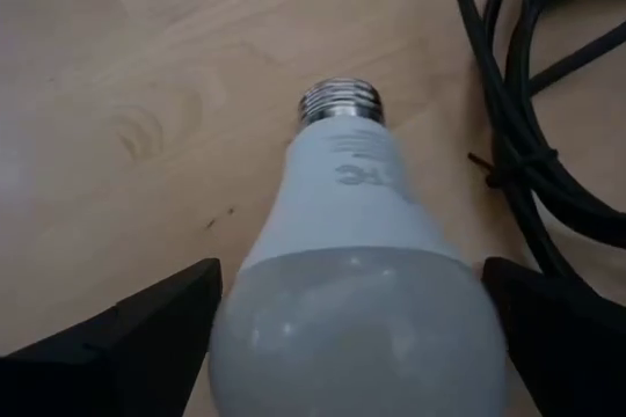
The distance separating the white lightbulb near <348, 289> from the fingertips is 0.052 m.
